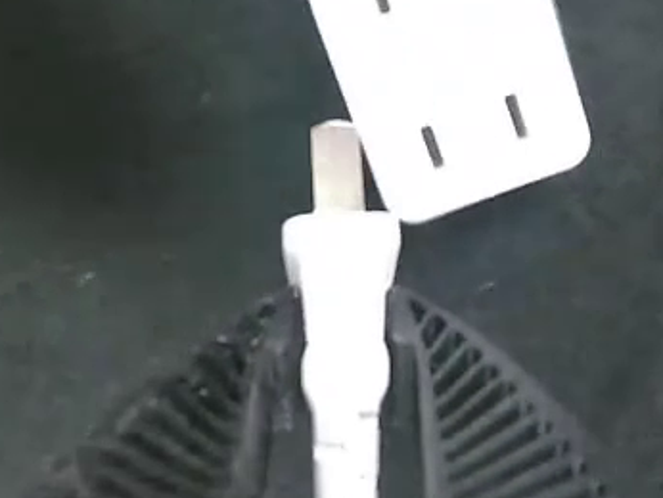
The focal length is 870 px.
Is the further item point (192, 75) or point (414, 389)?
point (192, 75)

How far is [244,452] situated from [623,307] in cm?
7.0

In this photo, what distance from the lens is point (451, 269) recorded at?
138 mm

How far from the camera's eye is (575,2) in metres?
0.125

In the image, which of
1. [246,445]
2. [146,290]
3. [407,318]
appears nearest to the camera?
[246,445]

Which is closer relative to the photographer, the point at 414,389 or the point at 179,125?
the point at 414,389

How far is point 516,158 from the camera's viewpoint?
0.119m

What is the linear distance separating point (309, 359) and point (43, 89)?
0.193 feet

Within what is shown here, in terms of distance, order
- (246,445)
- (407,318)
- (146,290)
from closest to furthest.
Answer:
(246,445)
(407,318)
(146,290)

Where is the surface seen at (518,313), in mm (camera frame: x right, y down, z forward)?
(30, 10, 140)

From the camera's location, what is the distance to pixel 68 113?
0.136 metres

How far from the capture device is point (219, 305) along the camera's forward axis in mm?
143

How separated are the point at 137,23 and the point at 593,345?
0.288 ft

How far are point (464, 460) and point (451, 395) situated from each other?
1.2 cm

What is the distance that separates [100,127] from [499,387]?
0.073 m

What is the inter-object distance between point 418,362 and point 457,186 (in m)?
0.026

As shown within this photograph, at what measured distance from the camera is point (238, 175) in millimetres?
137

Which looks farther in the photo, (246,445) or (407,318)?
(407,318)

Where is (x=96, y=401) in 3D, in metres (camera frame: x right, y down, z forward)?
(-0.039, 0.025, 0.149)

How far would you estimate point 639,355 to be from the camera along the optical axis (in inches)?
5.53

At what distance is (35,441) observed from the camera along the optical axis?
5.99 inches

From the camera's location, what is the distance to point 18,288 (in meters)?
0.145

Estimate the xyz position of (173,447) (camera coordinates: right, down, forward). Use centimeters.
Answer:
(-1.7, 2.2, 9.8)
